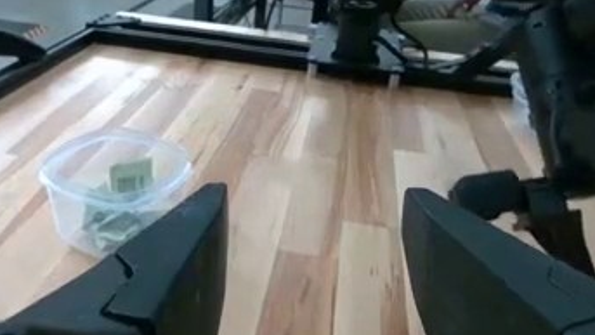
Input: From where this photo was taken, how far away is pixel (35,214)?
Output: approx. 403mm
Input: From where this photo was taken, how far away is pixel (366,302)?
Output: approx. 363mm
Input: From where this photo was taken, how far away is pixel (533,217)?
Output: approx. 353mm
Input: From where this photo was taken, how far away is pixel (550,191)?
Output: approx. 352mm
